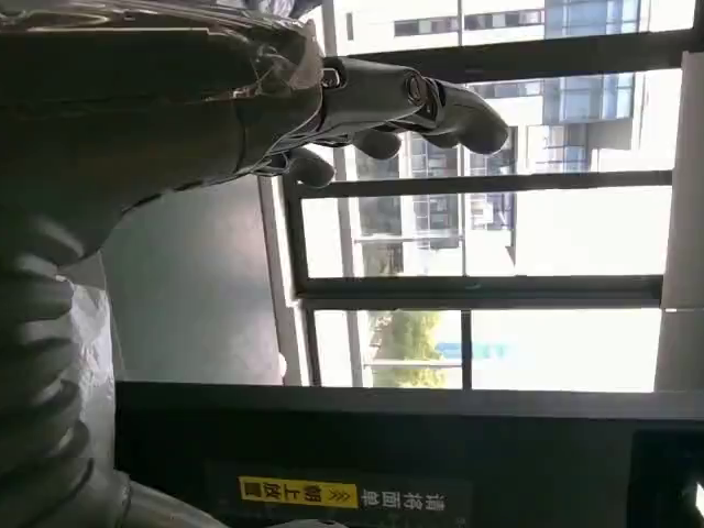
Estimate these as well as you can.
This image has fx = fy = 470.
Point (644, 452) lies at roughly 28.4cm from the camera.
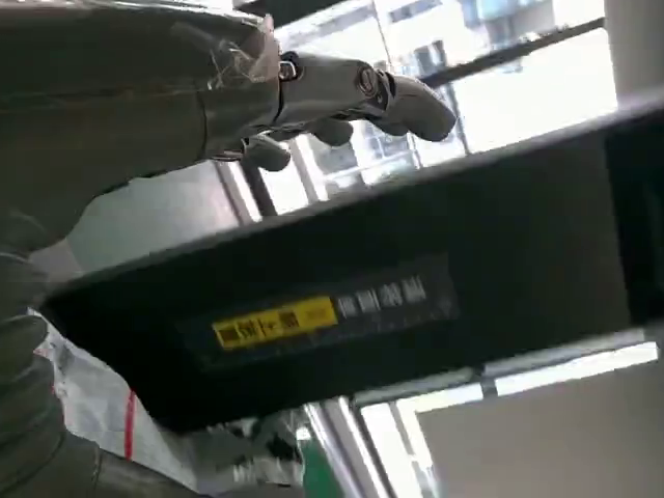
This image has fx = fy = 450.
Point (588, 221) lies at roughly 26.1cm from the camera.
